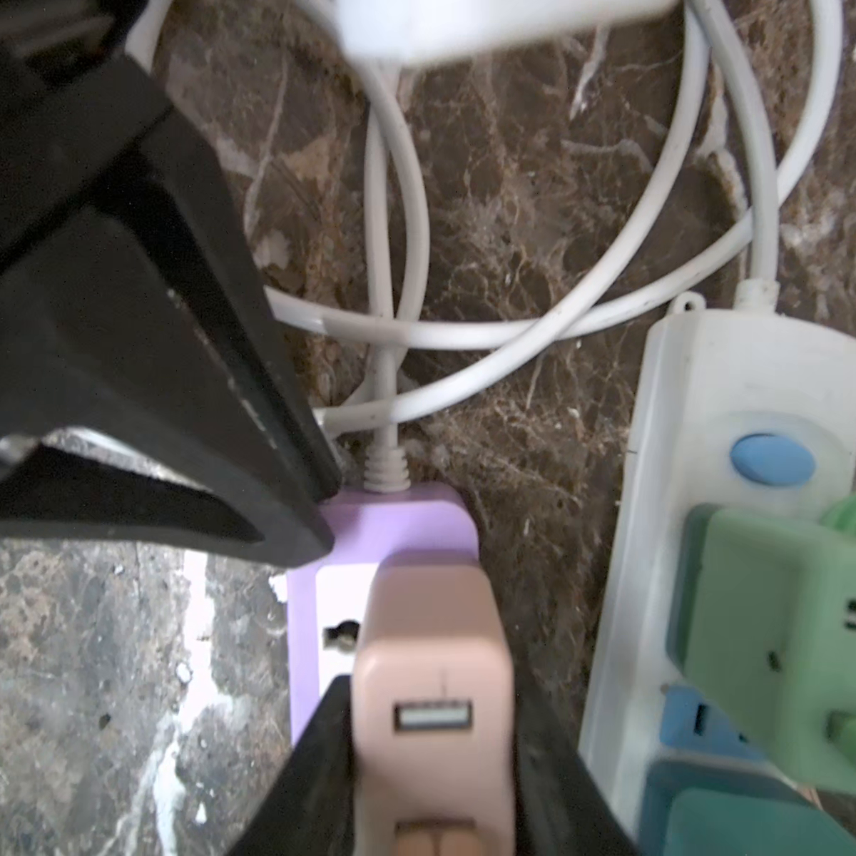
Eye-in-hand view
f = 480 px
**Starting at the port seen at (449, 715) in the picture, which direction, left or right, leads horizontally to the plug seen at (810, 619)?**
Right.

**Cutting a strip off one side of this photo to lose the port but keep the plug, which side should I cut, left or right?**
Left.

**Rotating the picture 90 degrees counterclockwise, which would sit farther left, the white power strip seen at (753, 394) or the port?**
The white power strip.

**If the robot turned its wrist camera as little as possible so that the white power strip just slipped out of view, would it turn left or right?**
Left.

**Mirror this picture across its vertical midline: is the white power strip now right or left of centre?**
Left.

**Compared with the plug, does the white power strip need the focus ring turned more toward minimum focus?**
No.

